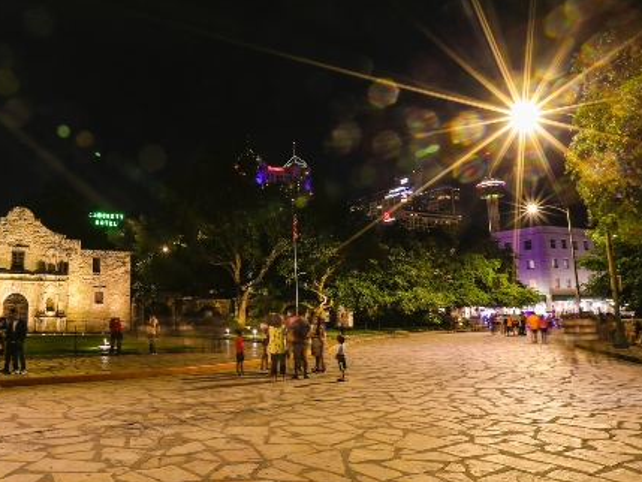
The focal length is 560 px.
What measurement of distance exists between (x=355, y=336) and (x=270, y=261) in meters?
8.41

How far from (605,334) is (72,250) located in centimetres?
3385

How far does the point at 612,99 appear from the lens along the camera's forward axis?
47.3 ft

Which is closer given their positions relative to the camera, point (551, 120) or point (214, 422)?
point (214, 422)

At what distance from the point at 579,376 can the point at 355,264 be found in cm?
2985

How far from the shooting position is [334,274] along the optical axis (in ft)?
147

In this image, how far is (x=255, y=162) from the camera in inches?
1527

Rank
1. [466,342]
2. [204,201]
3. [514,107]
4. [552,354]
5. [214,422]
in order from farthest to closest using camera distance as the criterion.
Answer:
[204,201] > [466,342] > [552,354] > [514,107] > [214,422]

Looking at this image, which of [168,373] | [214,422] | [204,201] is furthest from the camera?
[204,201]

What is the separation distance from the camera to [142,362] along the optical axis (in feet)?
51.2

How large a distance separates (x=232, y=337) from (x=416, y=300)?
20495 mm

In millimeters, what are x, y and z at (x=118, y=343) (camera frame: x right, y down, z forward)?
(-6697, 3412, 17692)

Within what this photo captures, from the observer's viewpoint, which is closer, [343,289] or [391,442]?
[391,442]

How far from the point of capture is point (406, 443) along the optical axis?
6.78 metres

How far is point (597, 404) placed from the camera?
9.98 m

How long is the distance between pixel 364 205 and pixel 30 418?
39.9m

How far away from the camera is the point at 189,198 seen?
37497 millimetres

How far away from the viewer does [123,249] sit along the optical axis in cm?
5074

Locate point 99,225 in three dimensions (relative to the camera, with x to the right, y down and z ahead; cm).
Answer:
(-3109, -218, 7434)

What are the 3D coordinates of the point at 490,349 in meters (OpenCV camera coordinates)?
(6.50, 4.30, 23.84)

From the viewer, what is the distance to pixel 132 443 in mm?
6261

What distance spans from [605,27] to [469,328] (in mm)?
37709

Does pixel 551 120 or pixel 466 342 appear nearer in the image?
pixel 551 120
